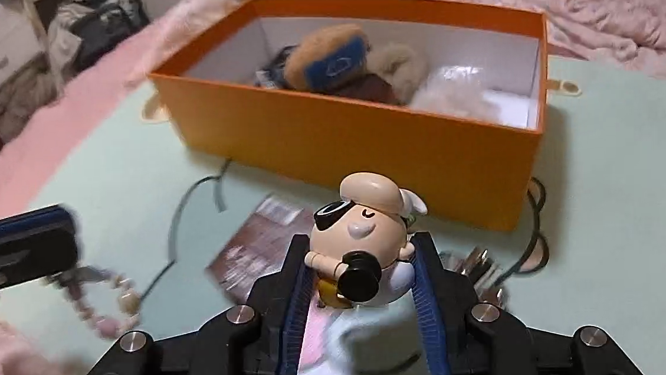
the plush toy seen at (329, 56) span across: 36 mm.
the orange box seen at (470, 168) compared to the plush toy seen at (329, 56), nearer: The orange box.
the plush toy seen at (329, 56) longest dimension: 53 mm.
